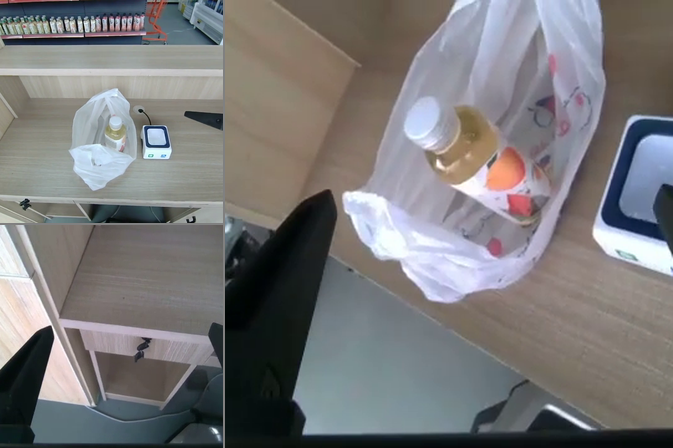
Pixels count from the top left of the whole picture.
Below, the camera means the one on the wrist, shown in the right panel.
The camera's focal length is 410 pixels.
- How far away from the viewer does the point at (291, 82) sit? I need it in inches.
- Depth: 28.8 inches.
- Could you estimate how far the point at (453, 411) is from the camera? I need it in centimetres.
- About 128.6 centimetres from the camera.
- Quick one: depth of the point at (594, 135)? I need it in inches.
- Estimated at 17.8 inches.
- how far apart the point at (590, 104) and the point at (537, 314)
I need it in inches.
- It's about 8.7 inches.
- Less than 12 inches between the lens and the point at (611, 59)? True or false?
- False.
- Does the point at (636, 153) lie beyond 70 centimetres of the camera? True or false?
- False.
